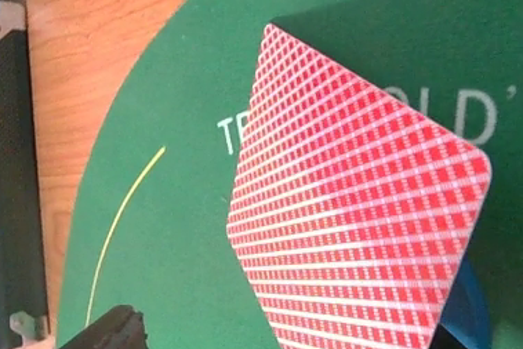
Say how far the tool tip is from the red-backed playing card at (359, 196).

2.9 cm

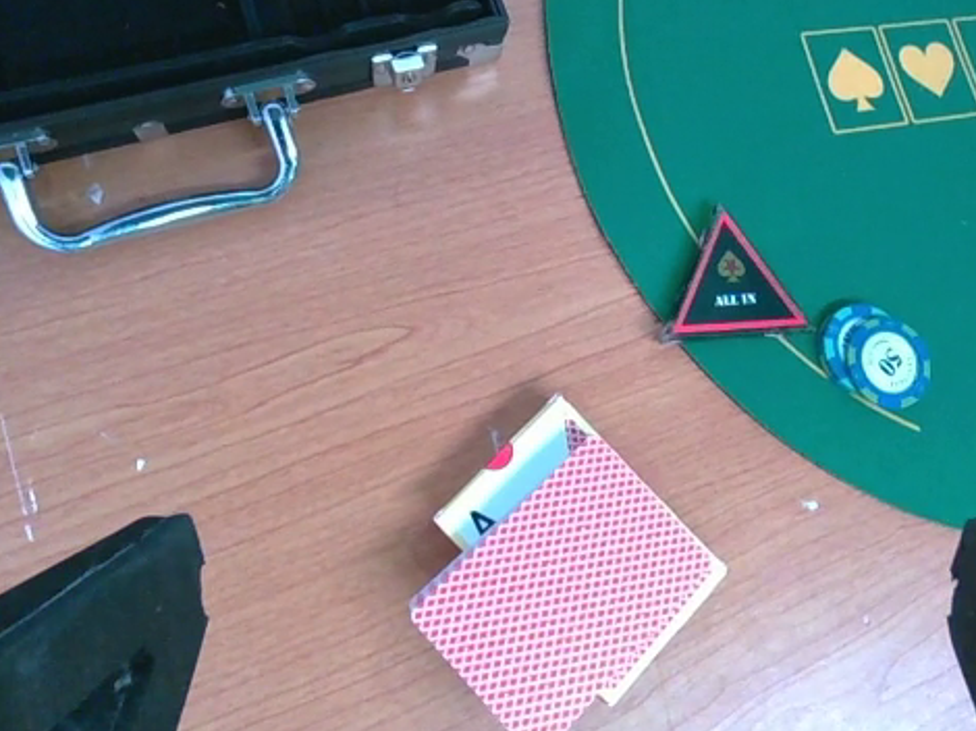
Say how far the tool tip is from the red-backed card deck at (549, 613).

19.9 cm

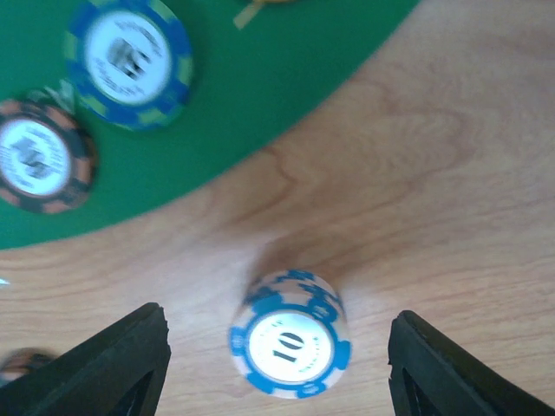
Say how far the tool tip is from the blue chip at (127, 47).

9.6 cm

